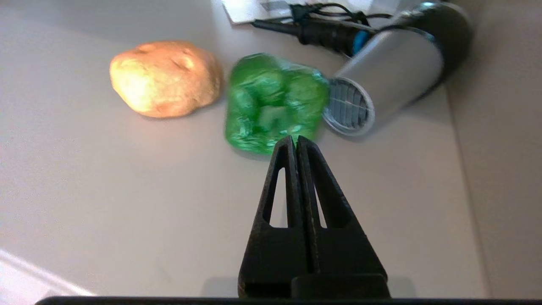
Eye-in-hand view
From the viewpoint of this photo, the potato located at [166, 78] is 21.6 centimetres away.
The nearer to the camera, of the spot at pixel [247, 79] and the spot at pixel [182, 73], is the spot at pixel [247, 79].
In the depth comparison of the green bell pepper located at [275, 108] and the spot at pixel [179, 70], the closer one is the green bell pepper located at [275, 108].
The spot at pixel [355, 42] appears at a camera distance of 32.4 centimetres.
The extra depth of the spot at pixel [214, 99] over the spot at pixel [301, 103] is 7.4 centimetres.
From where the picture was taken, the spot at pixel [245, 65] is about 18.0 centimetres away.
The straight-line distance between the green bell pepper located at [275, 108] and the potato located at [166, 78] is 9.6 centimetres.
